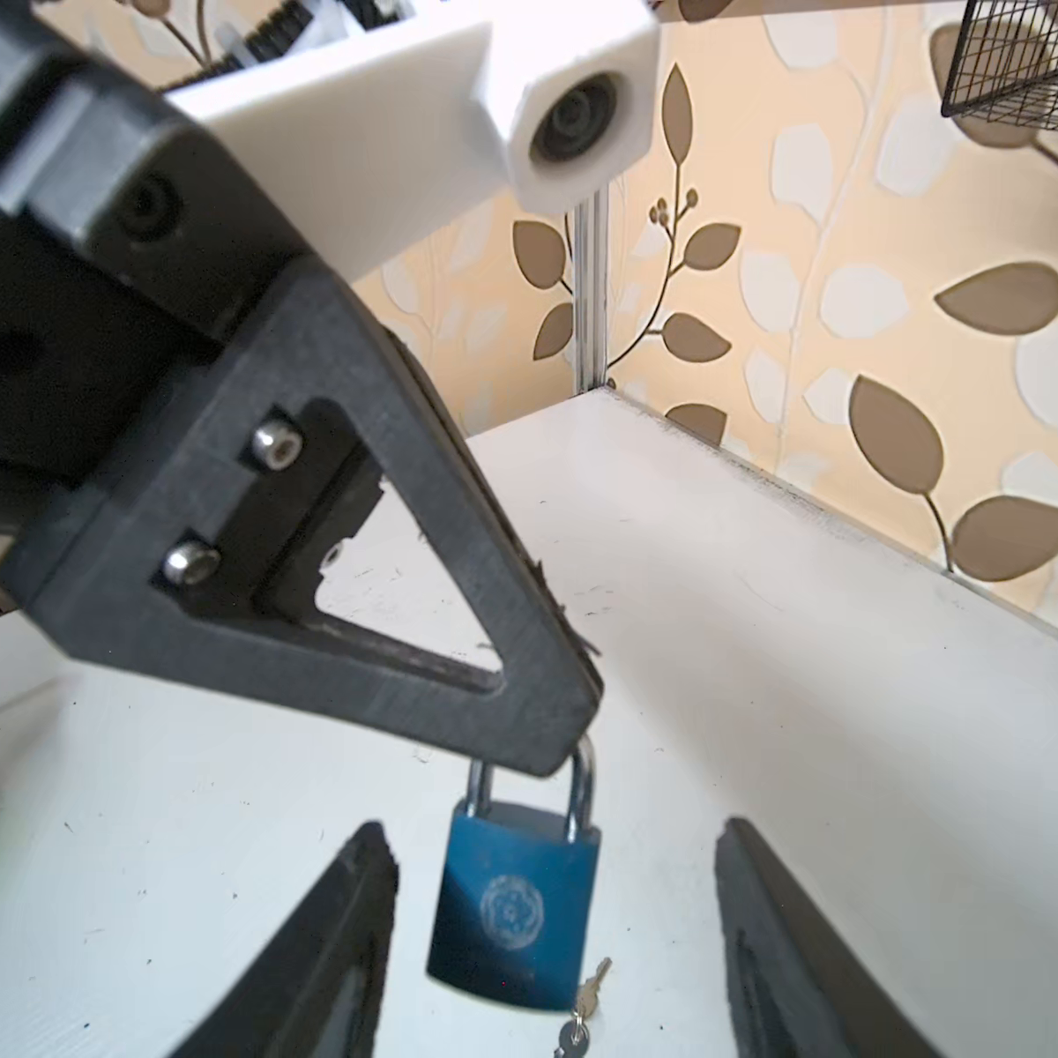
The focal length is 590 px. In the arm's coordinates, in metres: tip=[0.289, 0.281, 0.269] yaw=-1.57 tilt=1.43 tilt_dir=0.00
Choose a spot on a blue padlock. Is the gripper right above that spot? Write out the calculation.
Blue padlock: pixel (514, 906)
Where the gripper would land: (550, 853)
Gap right in the picture: about -0.005 m
Gap up in the picture: about -0.006 m
Picture right, in the arm's axes = (cos(yaw), sin(yaw)) = (cos(-1.57), sin(-1.57)) = (0.001, -1.000)
Picture up, in the arm's axes = (-sin(yaw), cos(yaw)) = (1.000, 0.001)
Move = gap right * picture right + gap up * picture up = -0.005 * (0.001, -1.000) + (-0.006) * (1.000, 0.001) = (-0.006, 0.005) m
Goal = tip + move = (0.289, 0.281) + (-0.006, 0.005) = (0.283, 0.286) m
Length of the move = sqrt((-0.006)^2 + 0.005^2) = 0.008 m
Lined up (within 0.02 m)? 0.008 < 0.02, so yes
